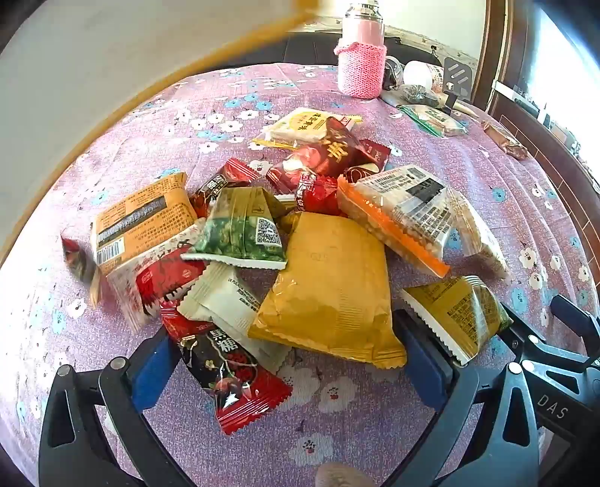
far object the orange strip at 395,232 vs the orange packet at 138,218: The orange packet.
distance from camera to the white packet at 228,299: 9.6 centimetres.
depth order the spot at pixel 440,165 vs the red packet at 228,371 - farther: The spot at pixel 440,165.
